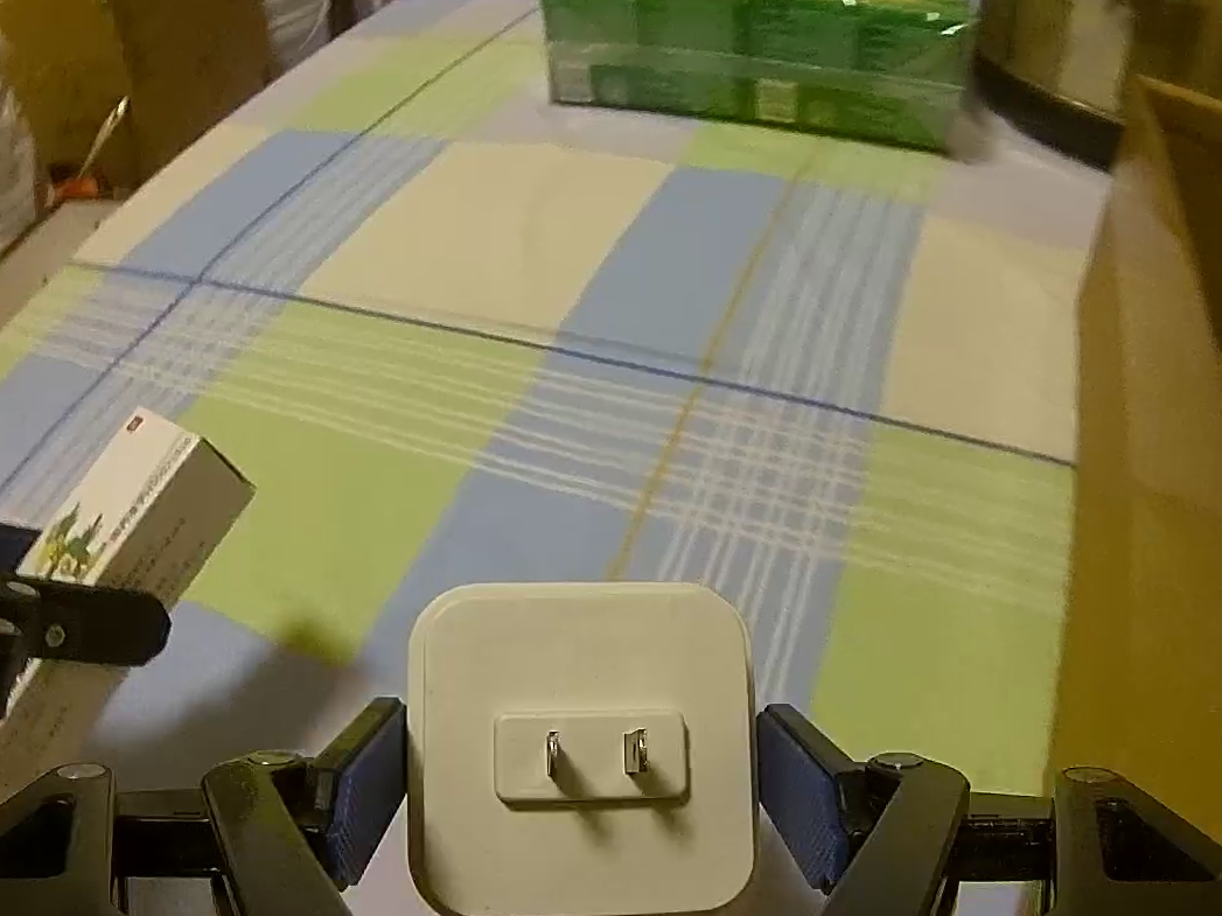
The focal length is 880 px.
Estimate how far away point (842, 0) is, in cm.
42.5
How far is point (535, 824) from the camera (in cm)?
12.9
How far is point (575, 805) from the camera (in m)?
0.130
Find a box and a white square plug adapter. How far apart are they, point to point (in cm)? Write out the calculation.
Box: pixel (853, 48), depth ≈ 44.0 cm
White square plug adapter: pixel (581, 722), depth ≈ 13.3 cm
Gap across the image ≈ 34.1 cm
Depth gap = 44.0 − 13.3 = 30.7 cm
Total distance = √(gap across the image² + depth gap²) = √(34.1² + 30.7²) = 45.9 cm
